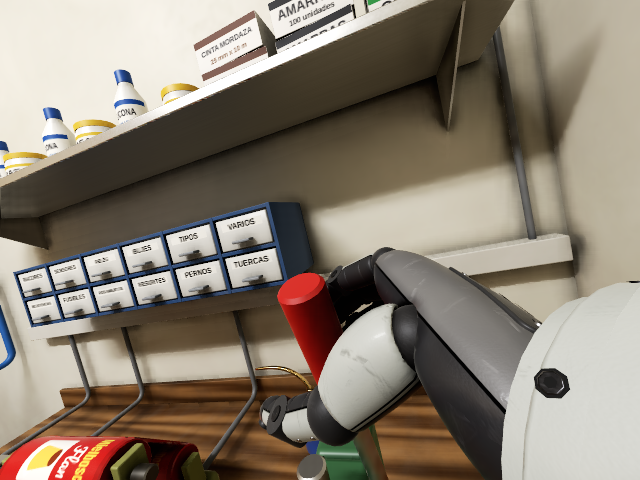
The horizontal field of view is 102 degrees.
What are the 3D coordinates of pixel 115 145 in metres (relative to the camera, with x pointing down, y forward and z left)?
(-0.192, 0.525, 0.415)

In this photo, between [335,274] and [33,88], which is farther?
[33,88]

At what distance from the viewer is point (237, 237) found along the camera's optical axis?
525 millimetres

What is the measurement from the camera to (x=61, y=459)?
0.375 m

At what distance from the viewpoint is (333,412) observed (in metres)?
0.077

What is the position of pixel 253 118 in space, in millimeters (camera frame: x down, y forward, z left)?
(-259, 551, 142)

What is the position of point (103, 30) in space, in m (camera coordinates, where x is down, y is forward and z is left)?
(-0.608, 0.751, 0.628)

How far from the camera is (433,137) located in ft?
1.867

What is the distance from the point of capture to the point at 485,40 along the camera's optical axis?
0.461 metres

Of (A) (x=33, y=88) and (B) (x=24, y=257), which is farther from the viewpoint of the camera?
(B) (x=24, y=257)

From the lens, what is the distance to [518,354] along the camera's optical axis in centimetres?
4.9

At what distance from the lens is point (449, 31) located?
1.346 ft

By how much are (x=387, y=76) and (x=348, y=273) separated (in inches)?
20.30

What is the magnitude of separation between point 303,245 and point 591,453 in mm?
606

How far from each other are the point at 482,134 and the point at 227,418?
954mm

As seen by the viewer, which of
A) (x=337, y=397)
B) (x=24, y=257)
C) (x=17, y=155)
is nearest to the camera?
(x=337, y=397)

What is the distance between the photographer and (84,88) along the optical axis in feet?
2.613

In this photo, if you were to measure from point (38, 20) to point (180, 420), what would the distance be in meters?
1.304

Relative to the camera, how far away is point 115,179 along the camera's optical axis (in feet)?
2.378

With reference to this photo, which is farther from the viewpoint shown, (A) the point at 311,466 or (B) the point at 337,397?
(A) the point at 311,466

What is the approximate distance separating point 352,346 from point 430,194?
580 mm

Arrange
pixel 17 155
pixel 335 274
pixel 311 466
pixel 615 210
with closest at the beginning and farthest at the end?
pixel 335 274, pixel 311 466, pixel 615 210, pixel 17 155

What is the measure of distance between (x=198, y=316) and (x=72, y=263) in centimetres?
34.0
